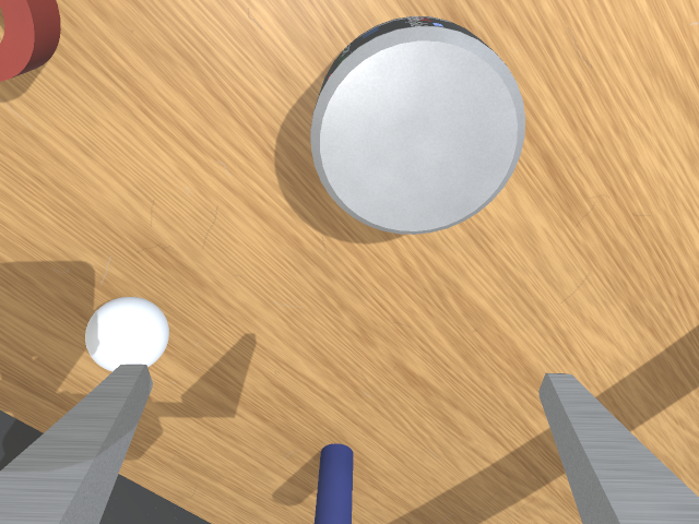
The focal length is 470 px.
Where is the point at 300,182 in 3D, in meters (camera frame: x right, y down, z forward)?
(-0.024, -0.039, 0.235)

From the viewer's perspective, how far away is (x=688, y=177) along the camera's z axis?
22.7 cm

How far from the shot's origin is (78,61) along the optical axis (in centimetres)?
20.6

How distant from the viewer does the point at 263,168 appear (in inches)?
9.12

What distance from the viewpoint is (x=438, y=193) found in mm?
198

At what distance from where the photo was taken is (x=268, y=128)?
22.0 centimetres

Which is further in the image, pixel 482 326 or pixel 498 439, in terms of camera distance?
pixel 498 439

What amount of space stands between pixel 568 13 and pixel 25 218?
27.8 cm

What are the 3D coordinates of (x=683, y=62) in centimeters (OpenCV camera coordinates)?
(14.0, -8.4, 19.9)

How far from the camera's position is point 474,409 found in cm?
32.7

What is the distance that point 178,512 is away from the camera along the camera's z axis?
684 millimetres

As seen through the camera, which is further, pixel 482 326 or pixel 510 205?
pixel 482 326

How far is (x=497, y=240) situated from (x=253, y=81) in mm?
144

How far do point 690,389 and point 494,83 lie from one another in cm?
26.3

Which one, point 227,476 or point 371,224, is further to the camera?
point 227,476

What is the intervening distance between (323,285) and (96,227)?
0.413ft

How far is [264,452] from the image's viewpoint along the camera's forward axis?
362mm
